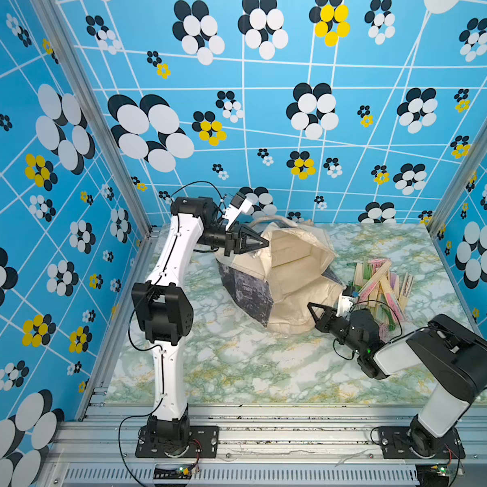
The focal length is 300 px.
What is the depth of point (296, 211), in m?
1.218
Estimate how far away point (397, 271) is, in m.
1.090
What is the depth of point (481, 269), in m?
0.988
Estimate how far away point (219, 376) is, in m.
0.861
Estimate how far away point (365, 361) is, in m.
0.725
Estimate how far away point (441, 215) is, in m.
1.181
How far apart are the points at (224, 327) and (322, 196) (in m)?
0.610
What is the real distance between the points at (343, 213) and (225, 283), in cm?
56.8
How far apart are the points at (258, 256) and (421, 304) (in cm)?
62.0
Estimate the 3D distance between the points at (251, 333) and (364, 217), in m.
0.663
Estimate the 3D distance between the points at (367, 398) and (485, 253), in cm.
61.2
